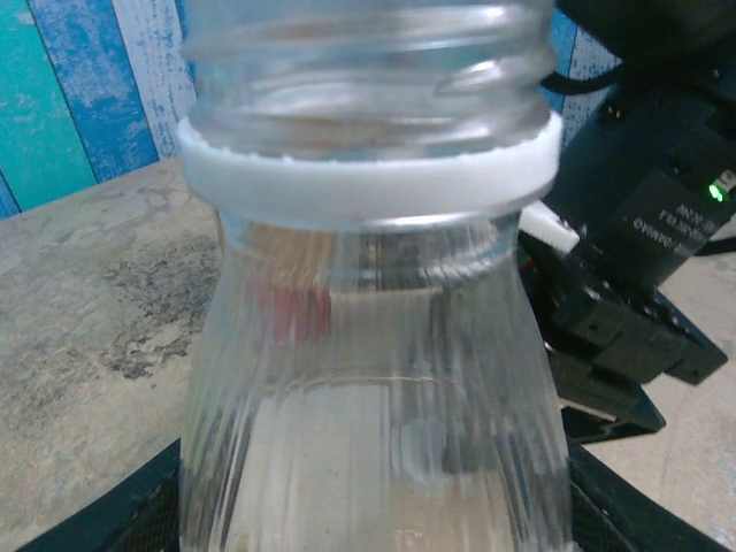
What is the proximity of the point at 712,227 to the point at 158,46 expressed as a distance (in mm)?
675

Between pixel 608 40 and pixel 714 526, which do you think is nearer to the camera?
pixel 608 40

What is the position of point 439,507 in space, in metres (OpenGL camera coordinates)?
(0.011, -0.035, -0.068)

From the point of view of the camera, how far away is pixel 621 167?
140 mm

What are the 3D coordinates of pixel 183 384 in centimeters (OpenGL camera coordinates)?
(-11.3, -6.5, -26.9)

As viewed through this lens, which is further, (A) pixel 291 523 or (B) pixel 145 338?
(B) pixel 145 338

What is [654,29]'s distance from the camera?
108 millimetres

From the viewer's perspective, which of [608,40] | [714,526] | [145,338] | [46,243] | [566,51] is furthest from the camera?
[566,51]

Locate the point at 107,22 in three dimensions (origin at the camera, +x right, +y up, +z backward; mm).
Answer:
(-318, 308, -537)

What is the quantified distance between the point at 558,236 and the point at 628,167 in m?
0.030

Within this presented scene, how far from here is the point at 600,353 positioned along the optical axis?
0.133 metres

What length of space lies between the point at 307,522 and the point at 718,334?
0.337 metres

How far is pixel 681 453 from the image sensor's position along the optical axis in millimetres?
224

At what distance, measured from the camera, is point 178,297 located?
346mm

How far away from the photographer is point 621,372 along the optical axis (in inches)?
5.45

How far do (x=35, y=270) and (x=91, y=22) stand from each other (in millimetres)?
327

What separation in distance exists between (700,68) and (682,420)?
0.195 meters

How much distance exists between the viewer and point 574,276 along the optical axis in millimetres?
128

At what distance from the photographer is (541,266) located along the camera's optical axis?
5.53 inches

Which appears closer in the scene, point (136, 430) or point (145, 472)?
point (145, 472)

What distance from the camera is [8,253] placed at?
1.340 ft

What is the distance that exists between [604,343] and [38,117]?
60.3cm

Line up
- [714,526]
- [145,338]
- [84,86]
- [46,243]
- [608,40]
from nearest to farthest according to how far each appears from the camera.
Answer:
[608,40], [714,526], [145,338], [46,243], [84,86]
